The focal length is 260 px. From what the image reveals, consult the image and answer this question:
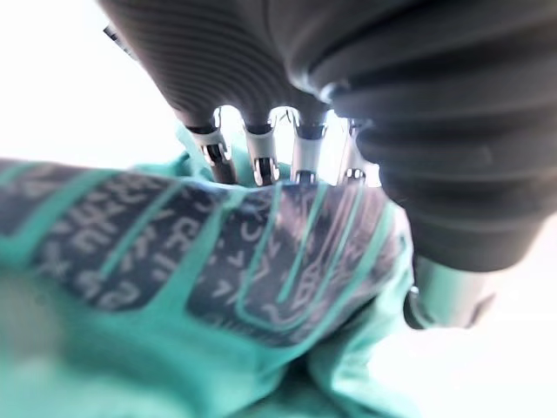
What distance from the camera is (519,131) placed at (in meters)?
0.049

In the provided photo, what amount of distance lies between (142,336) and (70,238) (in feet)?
0.122

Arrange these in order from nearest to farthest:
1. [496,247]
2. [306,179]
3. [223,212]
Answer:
[496,247] < [223,212] < [306,179]

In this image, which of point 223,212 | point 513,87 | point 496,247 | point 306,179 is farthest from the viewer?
point 306,179

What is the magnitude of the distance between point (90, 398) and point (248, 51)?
0.368ft

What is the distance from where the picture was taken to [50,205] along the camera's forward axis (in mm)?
80

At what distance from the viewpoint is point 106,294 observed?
0.079m

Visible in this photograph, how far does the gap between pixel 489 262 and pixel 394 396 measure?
0.310 feet

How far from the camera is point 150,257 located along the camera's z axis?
0.283 ft

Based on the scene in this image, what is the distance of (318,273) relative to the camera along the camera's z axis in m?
0.108

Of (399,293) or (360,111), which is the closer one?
(360,111)

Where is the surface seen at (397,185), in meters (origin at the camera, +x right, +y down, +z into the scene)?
(0.030, -0.009, 0.070)

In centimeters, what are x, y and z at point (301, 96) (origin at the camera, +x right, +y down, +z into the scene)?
(0.5, -4.1, 8.9)

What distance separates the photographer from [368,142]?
0.067 meters

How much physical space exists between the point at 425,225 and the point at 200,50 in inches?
3.00

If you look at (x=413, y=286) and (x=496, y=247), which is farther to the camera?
(x=413, y=286)

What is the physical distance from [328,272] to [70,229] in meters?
0.090

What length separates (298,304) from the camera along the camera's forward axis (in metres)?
0.106

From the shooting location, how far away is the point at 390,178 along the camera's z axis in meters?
0.070

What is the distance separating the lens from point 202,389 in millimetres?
94

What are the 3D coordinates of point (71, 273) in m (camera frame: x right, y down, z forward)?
(-0.063, 0.017, 0.077)

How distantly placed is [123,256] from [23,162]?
4.2 centimetres

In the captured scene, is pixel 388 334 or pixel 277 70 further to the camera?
pixel 388 334
